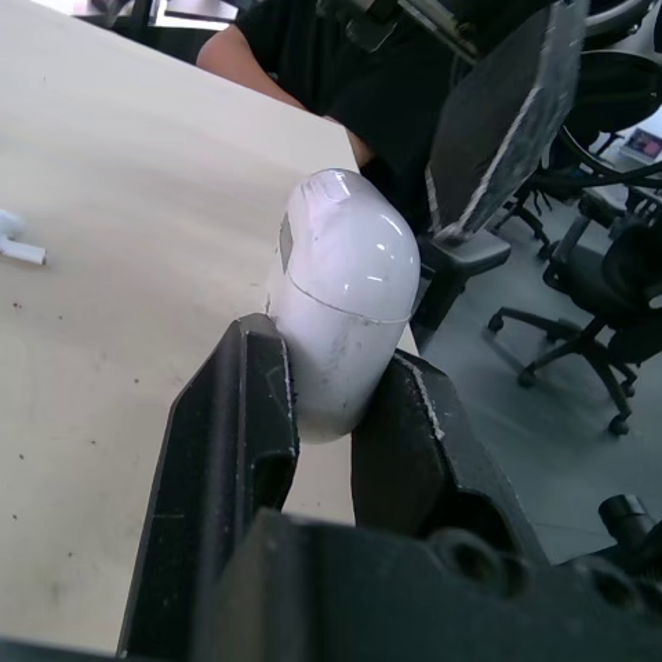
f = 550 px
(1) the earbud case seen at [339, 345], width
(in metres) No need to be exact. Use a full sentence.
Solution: Width-wise, the earbud case seen at [339, 345] comes in at 0.02 metres.
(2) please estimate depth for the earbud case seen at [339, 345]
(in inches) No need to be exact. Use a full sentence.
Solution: The earbud case seen at [339, 345] sits 3 inches from the camera.
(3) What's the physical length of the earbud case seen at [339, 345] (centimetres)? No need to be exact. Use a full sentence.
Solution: Along its longest axis, the earbud case seen at [339, 345] measures 4 centimetres.
